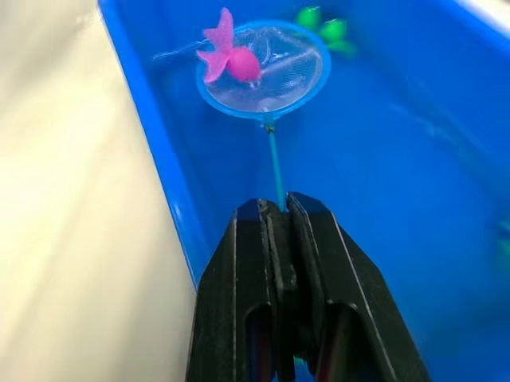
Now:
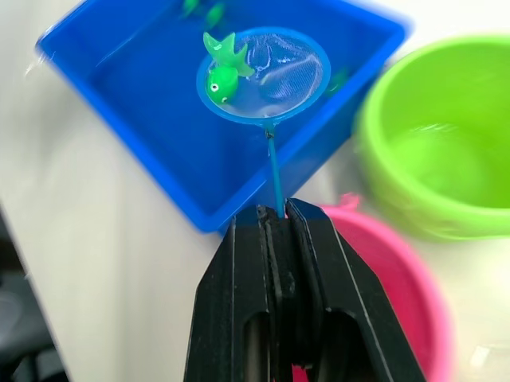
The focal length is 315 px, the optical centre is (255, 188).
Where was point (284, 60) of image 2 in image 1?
moved
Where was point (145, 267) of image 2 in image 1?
[112, 372]
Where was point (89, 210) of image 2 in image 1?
[71, 238]
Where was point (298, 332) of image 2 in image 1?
on the gripper
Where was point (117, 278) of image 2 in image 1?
[65, 369]
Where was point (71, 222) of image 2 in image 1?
[39, 244]
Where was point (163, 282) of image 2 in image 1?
out of view
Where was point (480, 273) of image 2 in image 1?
out of view
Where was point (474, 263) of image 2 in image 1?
out of view
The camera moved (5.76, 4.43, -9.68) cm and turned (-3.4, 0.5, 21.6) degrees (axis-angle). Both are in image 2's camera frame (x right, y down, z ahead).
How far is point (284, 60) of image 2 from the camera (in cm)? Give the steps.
Match in image 1: it moved, so can't triangulate
Depth by eye ≈ 18.2 cm
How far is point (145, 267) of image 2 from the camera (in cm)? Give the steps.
Match in image 1: (112, 372)
Lens distortion: small
With the camera's turn undone = (112, 372) rotated by (3.4, -0.5, -21.6) degrees = (186, 387)
Disparity in y = 387 - 267 = 120 px
Pixels from centre = 387 - 188 = 199 px
Depth = (focal length * move down - pixels from centre * move ahead) / disparity = (315 * 4.43 - 199 * (-9.68)) / 120 = (1395.45 - (-1926.32)) / 120 = 3321.77 / 120 = 27.7 cm
